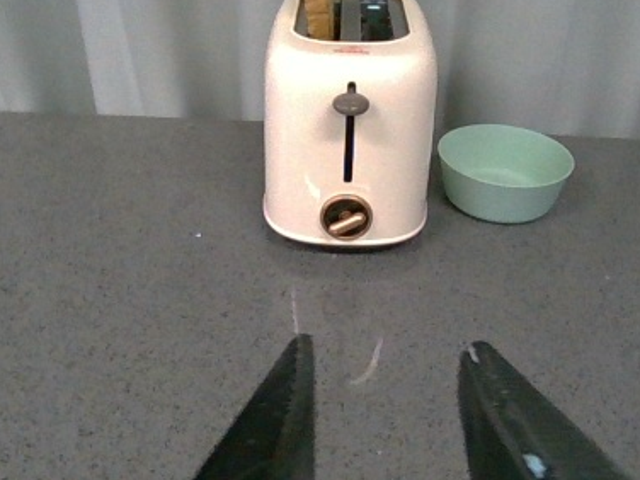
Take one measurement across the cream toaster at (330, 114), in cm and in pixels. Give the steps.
Actual size ≈ 12.2 cm
Opposite edges: (264, 113), (432, 118)
Apparent size = √((432 − 264)² + (118 − 113)²) = 168 px
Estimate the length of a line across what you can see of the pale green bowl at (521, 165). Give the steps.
Actual size ≈ 11.5 cm
Opposite edges: (443, 173), (571, 173)
Apparent size = 571 − 443 = 128 px
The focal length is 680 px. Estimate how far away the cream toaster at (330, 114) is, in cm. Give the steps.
Distance from the camera = focal length × actual size ÷ apparent size = 680 × 12.2 ÷ 168 = 49.4 cm
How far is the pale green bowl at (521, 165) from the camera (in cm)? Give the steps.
Distance from the camera = focal length × actual size ÷ apparent size = 680 × 11.5 ÷ 128 = 61.1 cm
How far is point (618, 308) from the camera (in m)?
0.500
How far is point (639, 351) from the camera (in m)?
0.461
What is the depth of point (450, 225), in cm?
59.2
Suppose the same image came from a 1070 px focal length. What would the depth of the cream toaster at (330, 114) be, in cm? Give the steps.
Distance from the camera = focal length × actual size ÷ apparent size = 1070 × 12.2 ÷ 168 = 77.7 cm
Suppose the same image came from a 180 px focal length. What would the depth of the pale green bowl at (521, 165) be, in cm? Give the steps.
Distance from the camera = focal length × actual size ÷ apparent size = 180 × 11.5 ÷ 128 = 16.2 cm
